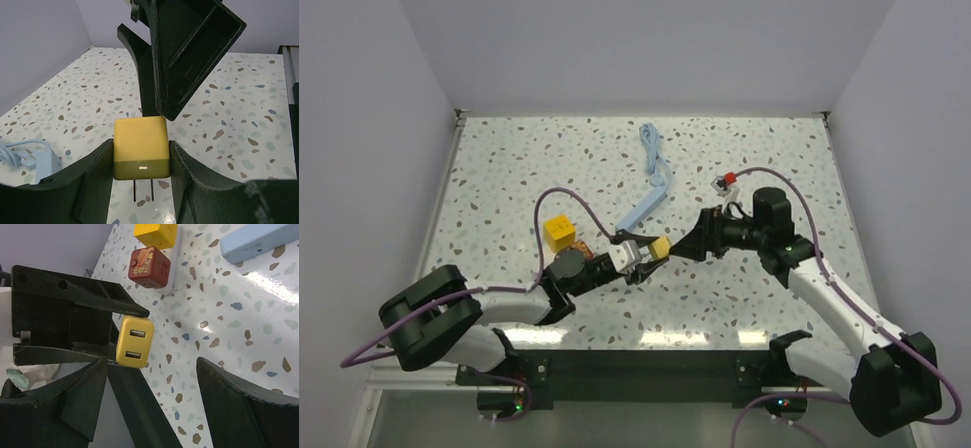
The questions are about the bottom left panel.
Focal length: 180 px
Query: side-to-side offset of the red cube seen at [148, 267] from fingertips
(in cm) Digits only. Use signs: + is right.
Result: -0.6
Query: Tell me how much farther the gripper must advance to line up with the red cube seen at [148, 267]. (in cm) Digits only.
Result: 21.0
